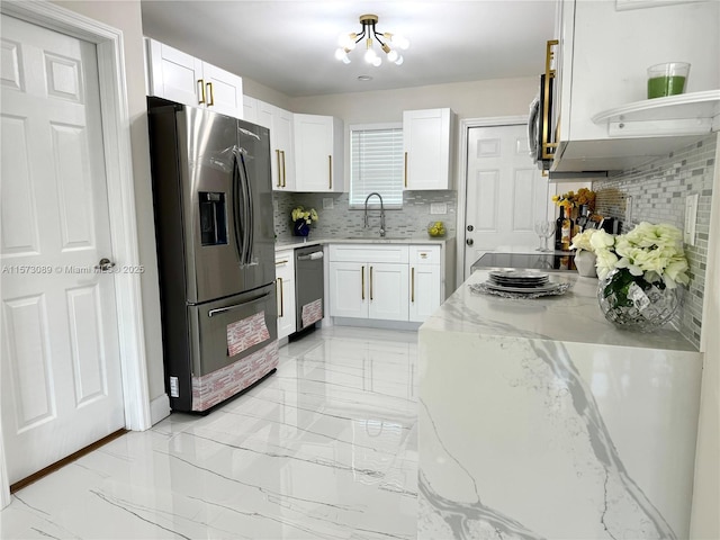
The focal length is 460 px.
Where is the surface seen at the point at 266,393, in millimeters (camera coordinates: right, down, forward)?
(-636, 834, 3145)

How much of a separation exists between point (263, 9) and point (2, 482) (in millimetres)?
2862

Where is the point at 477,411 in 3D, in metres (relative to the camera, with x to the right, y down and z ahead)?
(0.32, 0.38, 1.25)

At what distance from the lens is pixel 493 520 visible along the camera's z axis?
1.26 metres

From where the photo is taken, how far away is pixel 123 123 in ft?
7.93

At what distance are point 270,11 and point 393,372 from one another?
262 cm

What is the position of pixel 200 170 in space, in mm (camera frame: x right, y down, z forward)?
(-906, -567, 2645)

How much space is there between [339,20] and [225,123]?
1.09 metres

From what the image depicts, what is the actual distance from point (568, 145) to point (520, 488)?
0.95m

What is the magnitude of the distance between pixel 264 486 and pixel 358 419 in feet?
2.60

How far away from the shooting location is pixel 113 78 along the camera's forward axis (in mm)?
2391

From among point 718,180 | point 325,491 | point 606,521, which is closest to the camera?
point 718,180

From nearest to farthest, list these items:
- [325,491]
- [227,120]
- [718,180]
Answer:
[718,180], [325,491], [227,120]

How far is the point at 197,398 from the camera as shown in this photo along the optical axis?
8.94ft

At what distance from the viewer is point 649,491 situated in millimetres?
1121

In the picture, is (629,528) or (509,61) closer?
(629,528)

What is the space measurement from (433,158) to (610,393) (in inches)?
151

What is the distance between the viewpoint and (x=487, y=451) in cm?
125

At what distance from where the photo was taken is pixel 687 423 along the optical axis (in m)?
1.08

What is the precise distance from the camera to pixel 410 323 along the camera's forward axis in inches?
187

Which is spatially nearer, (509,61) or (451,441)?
(451,441)

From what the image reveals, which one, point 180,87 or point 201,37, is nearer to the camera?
point 180,87

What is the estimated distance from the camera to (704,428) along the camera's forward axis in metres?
1.02
